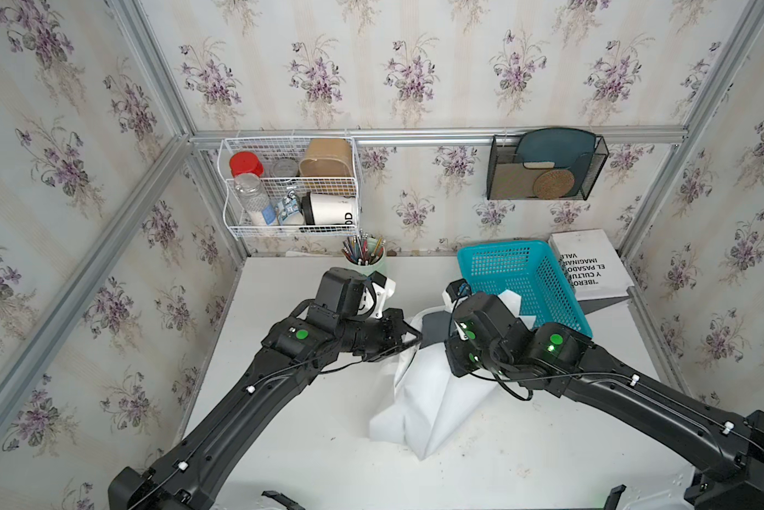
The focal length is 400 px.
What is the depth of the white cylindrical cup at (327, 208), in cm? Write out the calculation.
Edges: (299, 208), (355, 208)
Actual size ≈ 12.8 cm
Size in the image = 355 − 299 = 56 px
Depth = focal length × actual size / size in the image = 400 × 12.8 / 56 = 91.4 cm
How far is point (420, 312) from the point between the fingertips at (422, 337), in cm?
4.7
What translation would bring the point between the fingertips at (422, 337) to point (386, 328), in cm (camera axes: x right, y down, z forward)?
-5.8, -2.3, -8.0
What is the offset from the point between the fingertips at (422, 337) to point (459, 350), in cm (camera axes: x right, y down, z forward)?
5.9, 1.1, -8.9
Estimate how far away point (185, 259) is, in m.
0.978
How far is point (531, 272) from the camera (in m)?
1.177
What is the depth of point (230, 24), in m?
0.804
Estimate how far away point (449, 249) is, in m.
1.265
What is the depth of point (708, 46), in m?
0.845
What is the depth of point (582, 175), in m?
0.983
